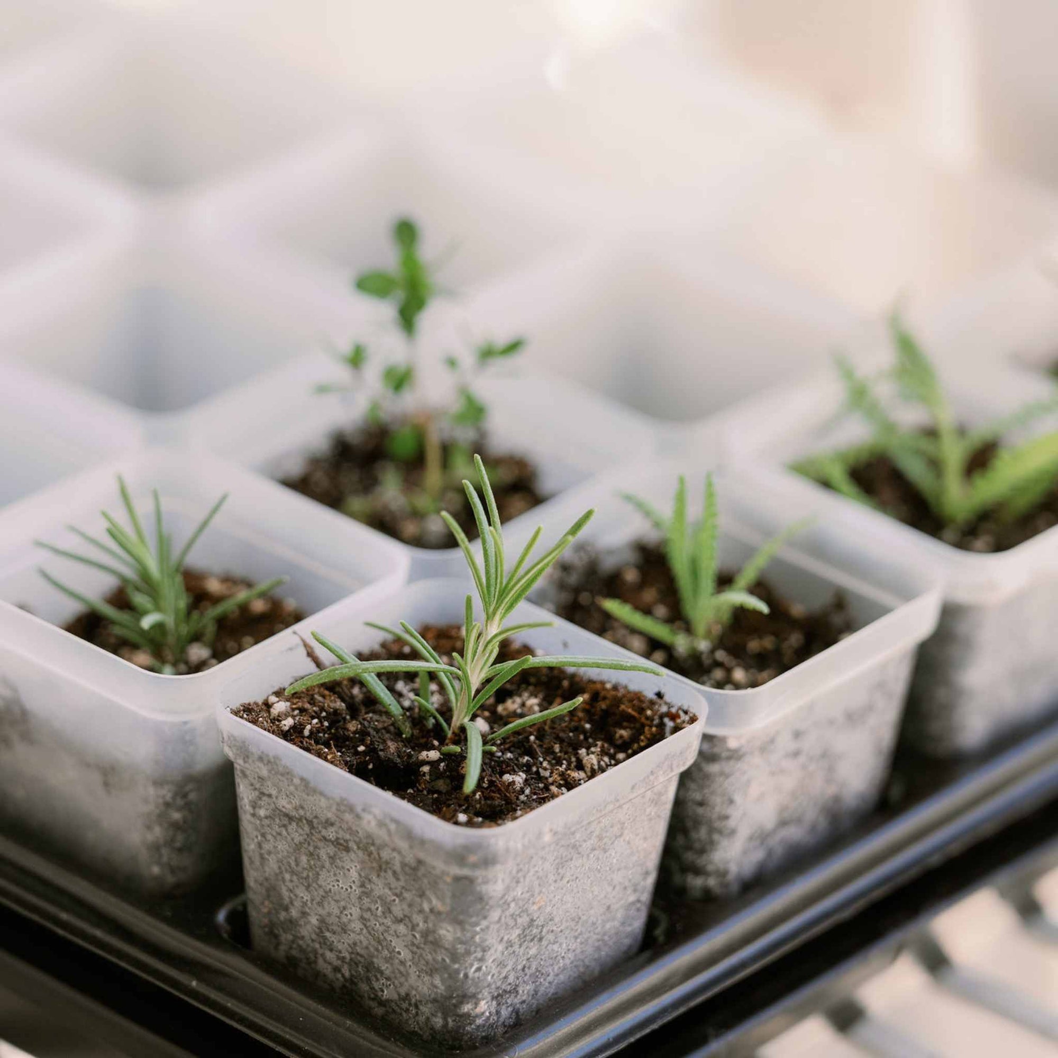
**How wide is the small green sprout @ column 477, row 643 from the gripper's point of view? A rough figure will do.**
5 cm

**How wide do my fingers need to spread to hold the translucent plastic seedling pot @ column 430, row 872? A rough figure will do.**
7 cm

